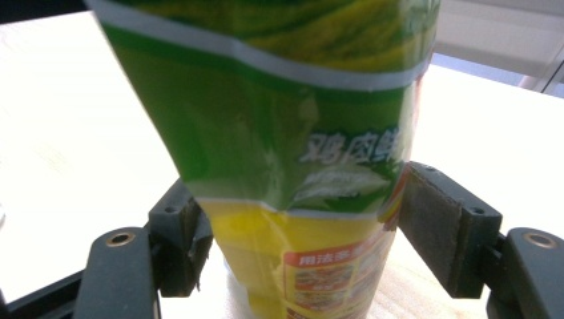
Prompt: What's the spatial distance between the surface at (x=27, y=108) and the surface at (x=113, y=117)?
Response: 3.8 inches

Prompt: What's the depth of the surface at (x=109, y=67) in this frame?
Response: 14.0 inches

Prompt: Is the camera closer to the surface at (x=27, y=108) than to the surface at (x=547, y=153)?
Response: no

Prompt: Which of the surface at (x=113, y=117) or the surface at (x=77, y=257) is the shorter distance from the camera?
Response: the surface at (x=77, y=257)

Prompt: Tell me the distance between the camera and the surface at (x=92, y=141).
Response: 9.6 inches

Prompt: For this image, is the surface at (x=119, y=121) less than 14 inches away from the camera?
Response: yes

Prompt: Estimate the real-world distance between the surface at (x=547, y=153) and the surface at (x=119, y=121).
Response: 14.4 inches

